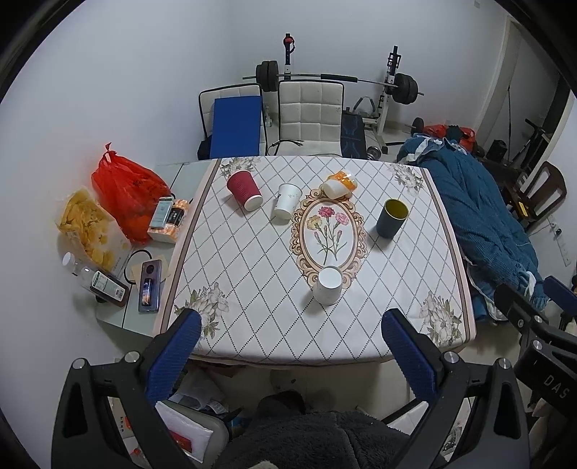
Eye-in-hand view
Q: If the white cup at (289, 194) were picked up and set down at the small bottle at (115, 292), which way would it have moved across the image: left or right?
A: Left
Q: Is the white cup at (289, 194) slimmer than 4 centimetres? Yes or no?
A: No
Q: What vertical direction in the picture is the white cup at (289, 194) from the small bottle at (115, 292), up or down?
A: Up
